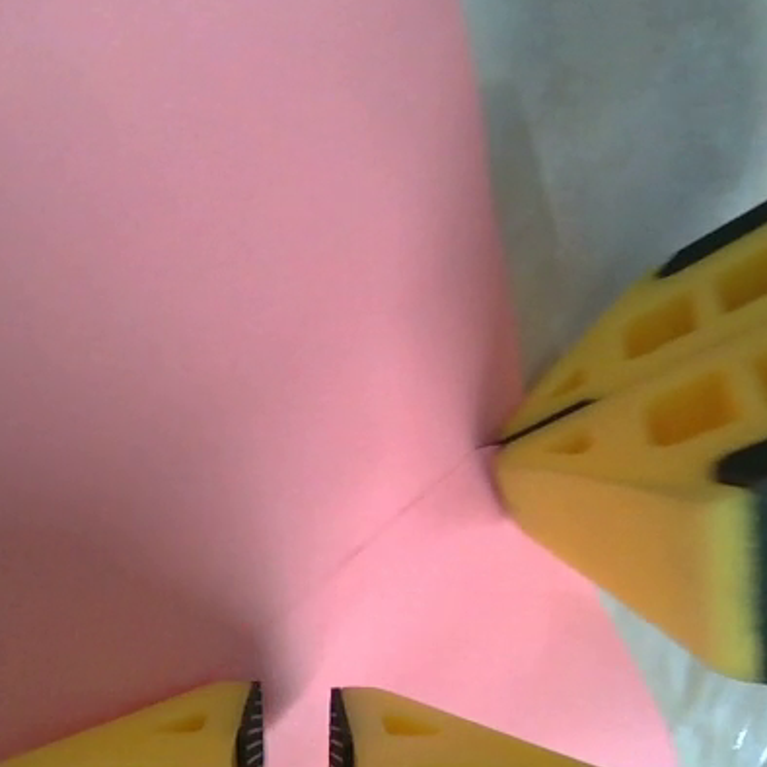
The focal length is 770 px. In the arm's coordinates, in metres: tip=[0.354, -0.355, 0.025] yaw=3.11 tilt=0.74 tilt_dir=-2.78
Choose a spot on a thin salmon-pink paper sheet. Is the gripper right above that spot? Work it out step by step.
Thin salmon-pink paper sheet: pixel (98, 368)
Going straight down, the gripper lands at: (267, 702)
Error right in the image: about -0.021 m
Error up in the image: about 0.044 m
Image right, in the arm's axes = (cos(yaw), sin(yaw)) = (cos(3.11), sin(3.11)) = (-1.000, 0.032)
Image up, in the arm's axes = (-sin(yaw), cos(yaw)) = (-0.032, -1.000)
Move = error right * image right + error up * image up = -0.021 * (-1.000, 0.032) + 0.044 * (-0.032, -1.000) = (0.020, -0.045) m
New position = tip + move = (0.354, -0.355) + (0.020, -0.045) = (0.374, -0.400) m
Length of the move = sqrt(0.020^2 + (-0.045)^2) = 0.049 m
Lined up (within 0.02 m)? 0.049 >= 0.02, so no
